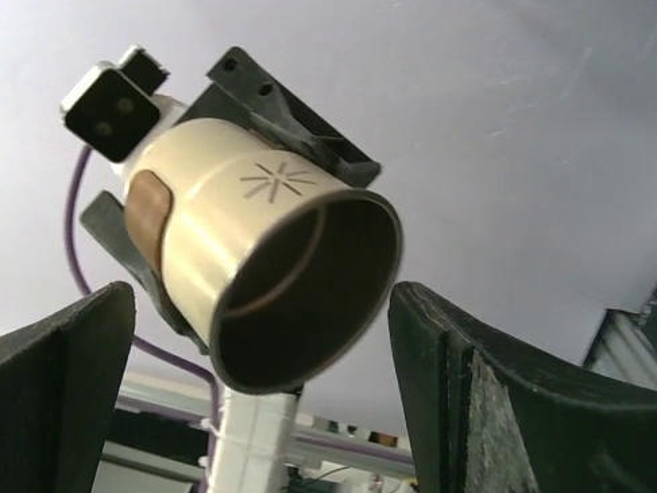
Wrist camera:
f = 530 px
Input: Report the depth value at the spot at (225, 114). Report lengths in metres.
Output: 0.269
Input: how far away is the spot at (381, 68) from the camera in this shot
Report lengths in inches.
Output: 23.5
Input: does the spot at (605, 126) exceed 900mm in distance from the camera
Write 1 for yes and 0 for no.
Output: 0
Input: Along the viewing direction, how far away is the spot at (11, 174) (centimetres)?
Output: 70.8
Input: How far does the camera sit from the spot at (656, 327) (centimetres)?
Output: 59.4
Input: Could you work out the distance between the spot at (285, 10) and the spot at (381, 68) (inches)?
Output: 4.9
